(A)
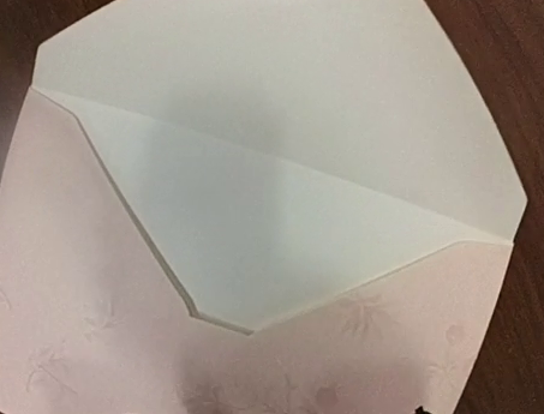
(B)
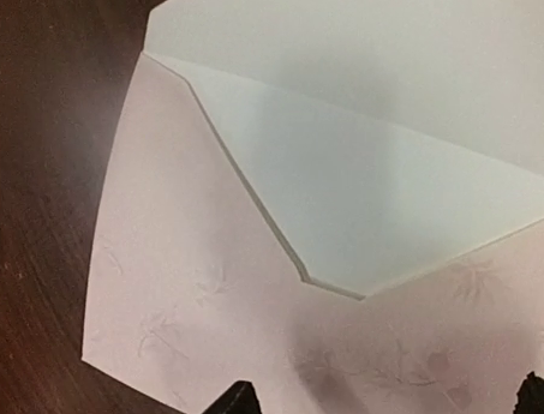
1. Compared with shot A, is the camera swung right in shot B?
no
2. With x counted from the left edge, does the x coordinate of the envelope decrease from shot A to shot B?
no
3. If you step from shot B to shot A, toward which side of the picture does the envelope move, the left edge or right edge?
left edge
